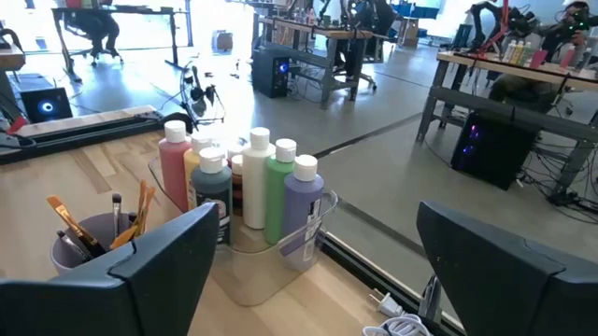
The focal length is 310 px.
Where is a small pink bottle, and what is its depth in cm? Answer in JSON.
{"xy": [175, 144], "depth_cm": 42.0}
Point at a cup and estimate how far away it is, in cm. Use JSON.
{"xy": [98, 224], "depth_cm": 30.6}
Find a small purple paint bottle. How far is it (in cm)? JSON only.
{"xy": [304, 182], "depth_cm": 36.5}
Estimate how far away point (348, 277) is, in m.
0.431
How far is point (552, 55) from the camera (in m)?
2.327
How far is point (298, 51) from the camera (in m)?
3.457
